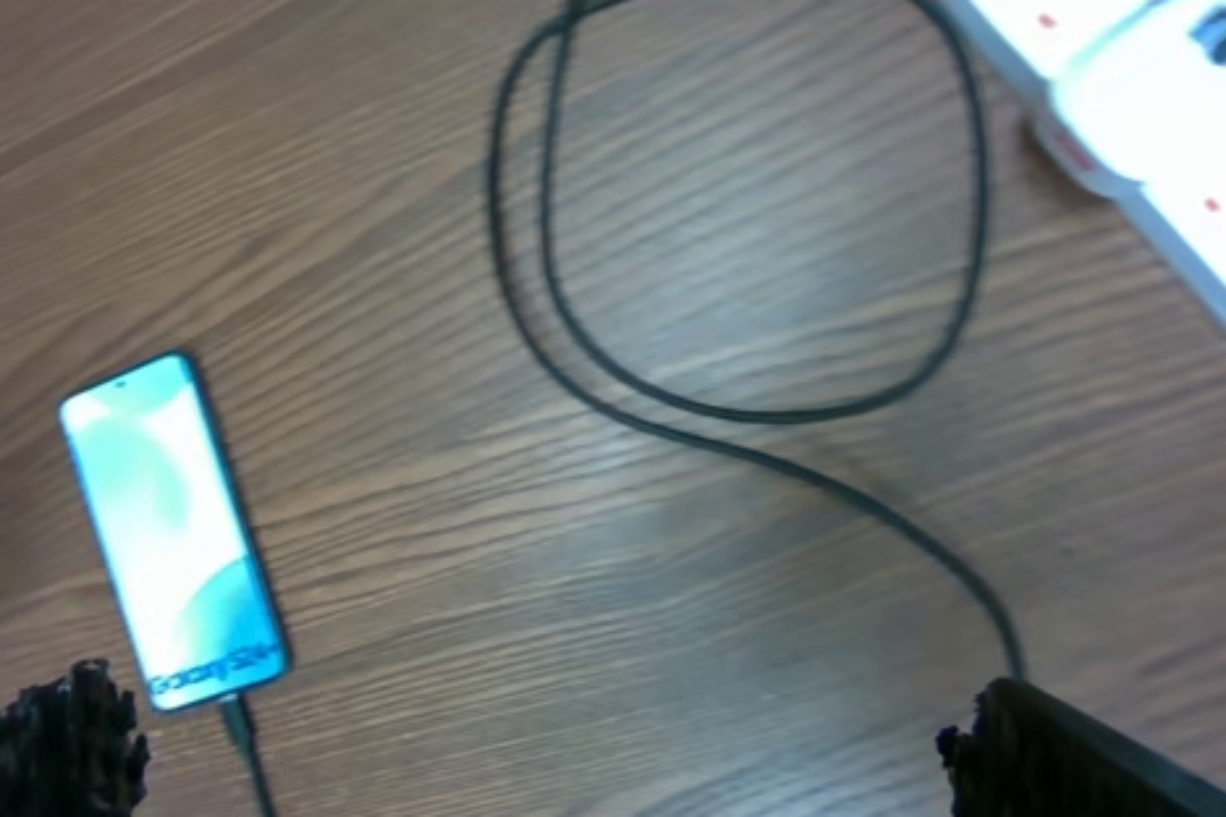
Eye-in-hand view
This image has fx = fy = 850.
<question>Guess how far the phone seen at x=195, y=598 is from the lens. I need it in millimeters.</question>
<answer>Somewhere near 389 millimeters.</answer>
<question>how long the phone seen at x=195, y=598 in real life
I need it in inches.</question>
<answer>It's 6.2 inches long.</answer>
